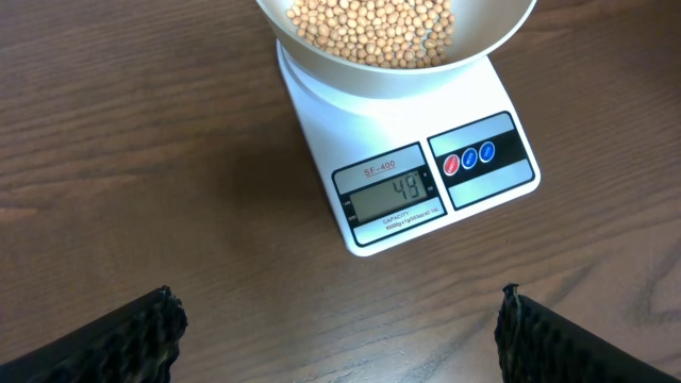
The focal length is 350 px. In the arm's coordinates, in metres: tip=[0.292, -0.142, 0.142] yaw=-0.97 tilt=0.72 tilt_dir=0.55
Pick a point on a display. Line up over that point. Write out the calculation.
Display: pixel (399, 194)
Going straight down, the gripper lands at: (329, 296)
Error right in the picture: about 0.046 m
Error up in the picture: about 0.069 m
Picture right, in the arm's axes = (cos(yaw), sin(yaw)) = (cos(-0.97), sin(-0.97)) = (0.565, -0.825)
Picture up, in the arm's axes = (-sin(yaw), cos(yaw)) = (0.825, 0.565)
Move = error right * picture right + error up * picture up = 0.046 * (0.565, -0.825) + 0.069 * (0.825, 0.565) = (0.083, 0.001) m
Target = tip + move = (0.292, -0.142) + (0.083, 0.001) = (0.375, -0.141) m
Distance to move = sqrt(0.083^2 + 0.001^2) = 0.083 m
Lined up already (within 0.02 m)? 0.083 >= 0.02, so no
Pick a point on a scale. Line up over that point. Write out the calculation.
Scale: pixel (475, 202)
Going straight down, the gripper lands at: (329, 296)
Error right in the picture: about 0.102 m
Error up in the picture: about 0.065 m
Picture right, in the arm's axes = (cos(yaw), sin(yaw)) = (cos(-0.97), sin(-0.97)) = (0.565, -0.825)
Picture up, in the arm's axes = (-sin(yaw), cos(yaw)) = (0.825, 0.565)
Move = error right * picture right + error up * picture up = 0.102 * (0.565, -0.825) + 0.065 * (0.825, 0.565) = (0.111, -0.047) m
Target = tip + move = (0.292, -0.142) + (0.111, -0.047) = (0.403, -0.189) m
Distance to move = sqrt(0.111^2 + (-0.047)^2) = 0.121 m
Lined up already (within 0.02 m)? 0.121 >= 0.02, so no
